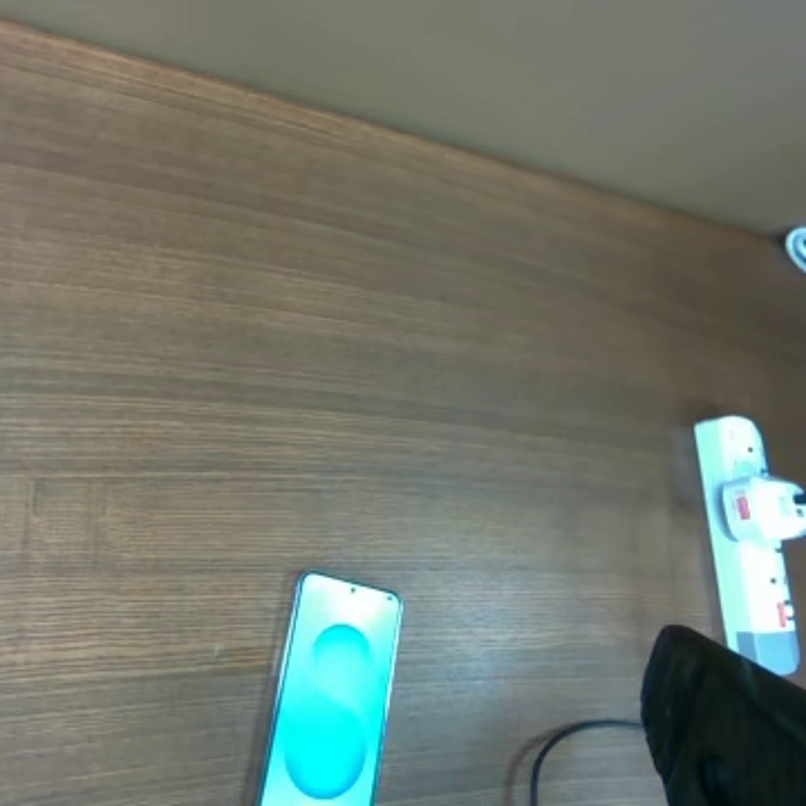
1. Fingertips to the phone at 343,630: how far? Tell me briefly.
Around 34.7 cm to the phone at 343,630.
